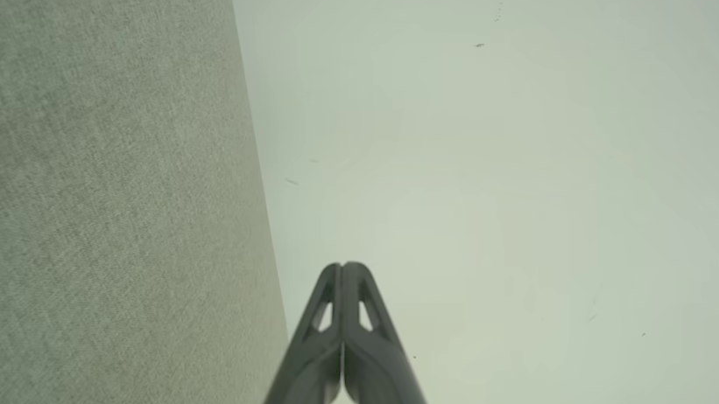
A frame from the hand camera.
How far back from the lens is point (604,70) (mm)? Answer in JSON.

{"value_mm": 497}

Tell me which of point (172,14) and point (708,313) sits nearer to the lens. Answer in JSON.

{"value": "point (172,14)"}

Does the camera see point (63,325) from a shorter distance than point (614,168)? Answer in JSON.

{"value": true}

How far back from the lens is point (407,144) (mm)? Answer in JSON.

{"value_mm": 547}

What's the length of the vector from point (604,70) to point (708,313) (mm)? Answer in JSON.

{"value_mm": 366}

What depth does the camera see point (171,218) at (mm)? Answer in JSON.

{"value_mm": 279}

